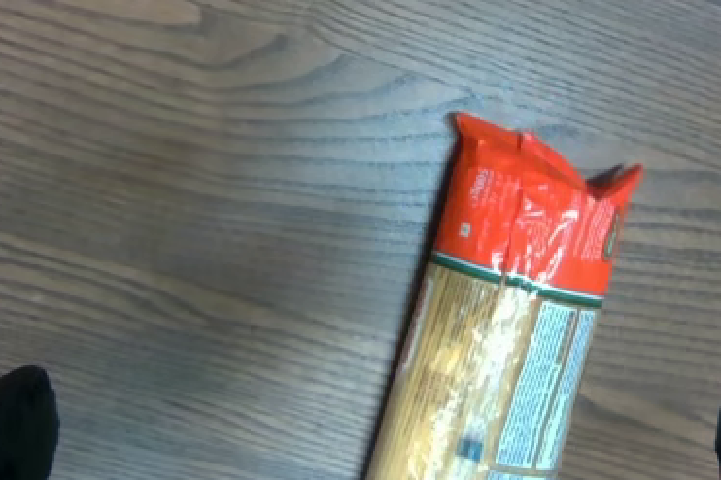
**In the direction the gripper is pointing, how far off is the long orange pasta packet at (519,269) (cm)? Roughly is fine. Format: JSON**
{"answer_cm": 16}

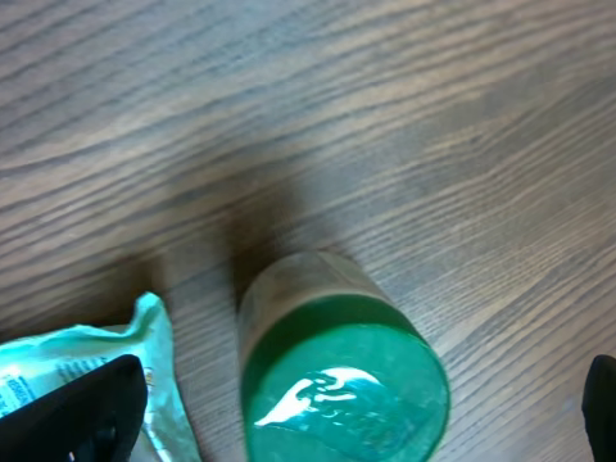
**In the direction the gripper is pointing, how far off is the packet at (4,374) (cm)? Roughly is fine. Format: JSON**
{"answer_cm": 4}

